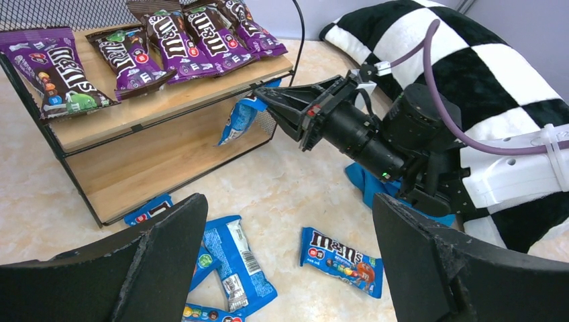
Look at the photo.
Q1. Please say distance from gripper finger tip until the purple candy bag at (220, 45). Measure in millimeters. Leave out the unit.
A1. 272

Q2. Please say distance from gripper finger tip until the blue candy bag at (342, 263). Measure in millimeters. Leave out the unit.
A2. 304

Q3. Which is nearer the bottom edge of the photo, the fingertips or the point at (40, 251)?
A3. the point at (40, 251)

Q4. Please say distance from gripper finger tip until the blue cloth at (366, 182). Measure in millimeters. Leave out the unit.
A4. 394

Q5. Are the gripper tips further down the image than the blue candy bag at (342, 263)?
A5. no

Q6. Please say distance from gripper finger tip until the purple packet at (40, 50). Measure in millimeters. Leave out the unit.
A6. 295

